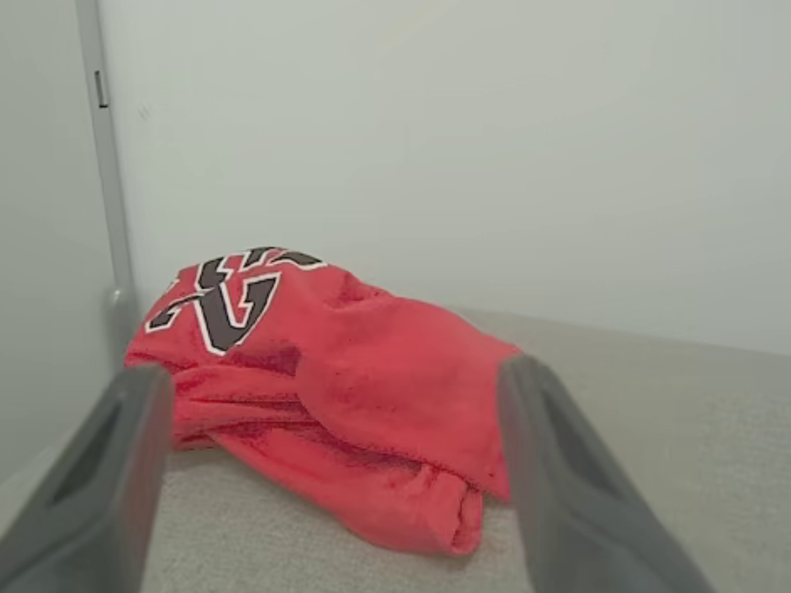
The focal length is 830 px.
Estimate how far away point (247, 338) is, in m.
0.386
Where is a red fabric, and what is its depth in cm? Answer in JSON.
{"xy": [335, 375], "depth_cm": 36.1}
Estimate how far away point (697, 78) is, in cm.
64.1
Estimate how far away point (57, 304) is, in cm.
82.0
